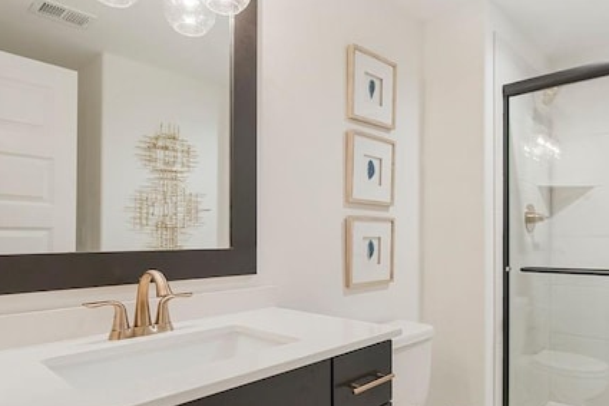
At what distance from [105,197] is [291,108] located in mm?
726

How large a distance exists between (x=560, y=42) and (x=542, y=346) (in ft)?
5.85

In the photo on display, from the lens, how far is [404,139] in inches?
84.4

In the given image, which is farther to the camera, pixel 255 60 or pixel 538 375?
pixel 538 375

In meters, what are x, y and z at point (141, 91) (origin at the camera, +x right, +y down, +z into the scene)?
(-0.44, -0.30, 1.31)

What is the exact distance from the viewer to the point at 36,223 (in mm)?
1119

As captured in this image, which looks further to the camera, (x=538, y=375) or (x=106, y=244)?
(x=538, y=375)

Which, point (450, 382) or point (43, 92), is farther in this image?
point (450, 382)

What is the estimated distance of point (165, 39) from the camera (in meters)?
1.39

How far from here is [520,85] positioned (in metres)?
2.10

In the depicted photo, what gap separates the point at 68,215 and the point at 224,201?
0.43 metres

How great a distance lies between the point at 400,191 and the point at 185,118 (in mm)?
1115

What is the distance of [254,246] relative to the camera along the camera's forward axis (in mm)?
1488

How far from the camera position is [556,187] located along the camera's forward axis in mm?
2308

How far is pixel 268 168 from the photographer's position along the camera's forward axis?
62.1 inches

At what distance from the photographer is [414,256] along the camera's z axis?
2.18m

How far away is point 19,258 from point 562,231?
2.39 metres

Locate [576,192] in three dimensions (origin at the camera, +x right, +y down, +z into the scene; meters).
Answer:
(1.52, -0.06, 2.25)

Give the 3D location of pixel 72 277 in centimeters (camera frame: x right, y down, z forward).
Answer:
(-56, 19, 114)

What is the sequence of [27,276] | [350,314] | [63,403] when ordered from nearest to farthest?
[63,403] < [27,276] < [350,314]

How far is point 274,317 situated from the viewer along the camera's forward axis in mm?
1333

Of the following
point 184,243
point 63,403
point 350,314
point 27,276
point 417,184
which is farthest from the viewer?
point 417,184

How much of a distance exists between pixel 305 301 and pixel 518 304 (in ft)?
4.02
